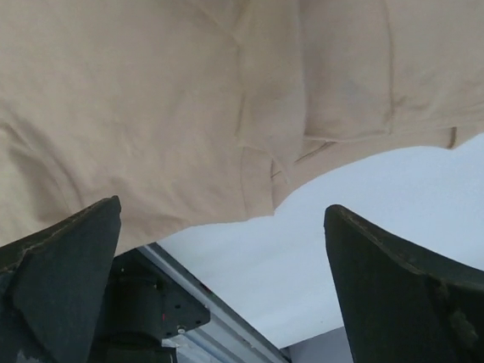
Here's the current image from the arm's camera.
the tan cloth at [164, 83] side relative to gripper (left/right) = left
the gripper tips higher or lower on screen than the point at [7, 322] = higher
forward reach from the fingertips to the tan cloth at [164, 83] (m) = 0.116
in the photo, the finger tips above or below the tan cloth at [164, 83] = below
